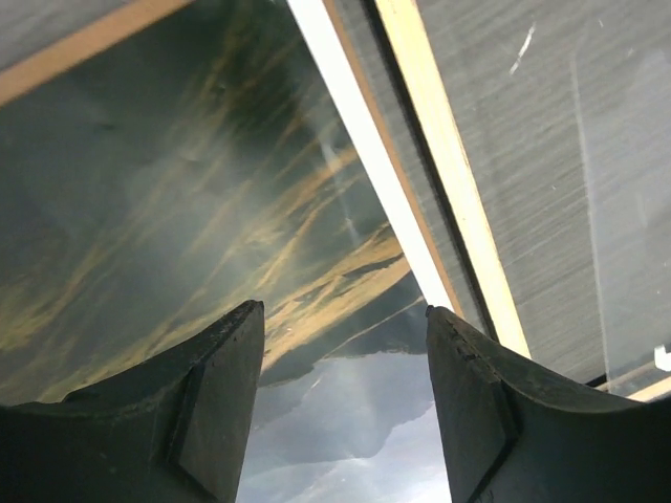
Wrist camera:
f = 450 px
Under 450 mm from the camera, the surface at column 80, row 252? Yes
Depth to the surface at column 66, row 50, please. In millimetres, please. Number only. 192
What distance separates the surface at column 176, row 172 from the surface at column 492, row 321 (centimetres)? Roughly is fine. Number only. 21
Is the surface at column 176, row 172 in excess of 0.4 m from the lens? No
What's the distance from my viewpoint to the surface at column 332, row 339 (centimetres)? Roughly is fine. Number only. 28
